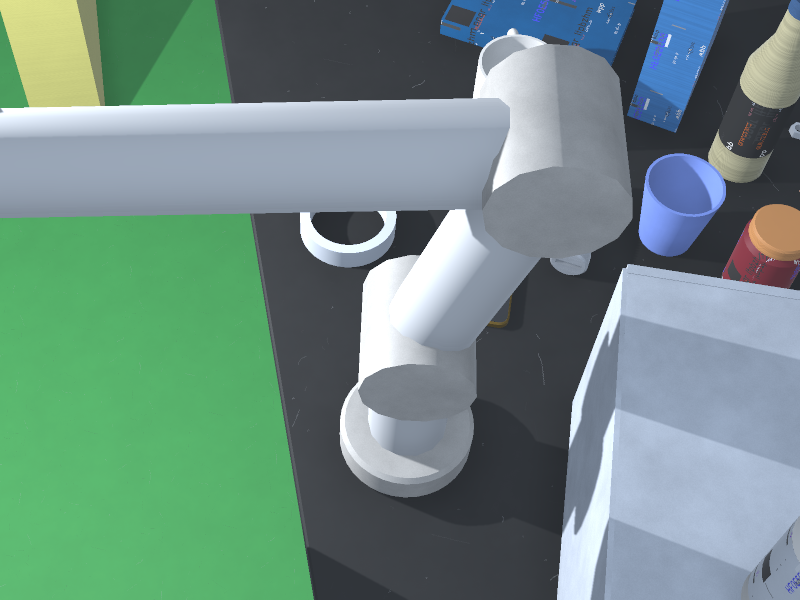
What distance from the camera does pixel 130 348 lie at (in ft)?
6.557

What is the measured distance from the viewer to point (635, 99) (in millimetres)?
1264

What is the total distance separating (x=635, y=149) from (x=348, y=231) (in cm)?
33.0

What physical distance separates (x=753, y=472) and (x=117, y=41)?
74.72 inches

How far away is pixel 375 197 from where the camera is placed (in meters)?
0.707

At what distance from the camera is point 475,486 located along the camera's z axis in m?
1.033

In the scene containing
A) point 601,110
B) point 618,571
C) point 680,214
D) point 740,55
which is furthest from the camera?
point 740,55

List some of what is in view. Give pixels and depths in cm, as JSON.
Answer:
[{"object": "jar", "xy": [767, 248], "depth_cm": 107.6}]

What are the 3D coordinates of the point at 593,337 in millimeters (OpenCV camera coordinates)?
(186, 36, 1126)

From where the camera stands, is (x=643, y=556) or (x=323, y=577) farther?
(x=323, y=577)

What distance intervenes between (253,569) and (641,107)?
950 millimetres

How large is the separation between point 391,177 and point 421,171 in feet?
0.060

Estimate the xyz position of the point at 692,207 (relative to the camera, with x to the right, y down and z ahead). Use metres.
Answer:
(0.297, -0.094, 1.187)

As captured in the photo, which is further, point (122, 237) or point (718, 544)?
point (122, 237)

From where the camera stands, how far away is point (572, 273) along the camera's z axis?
1.158 metres

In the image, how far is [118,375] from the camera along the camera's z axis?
196.9 cm

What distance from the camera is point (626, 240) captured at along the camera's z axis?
1193 mm

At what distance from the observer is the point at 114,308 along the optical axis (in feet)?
6.696
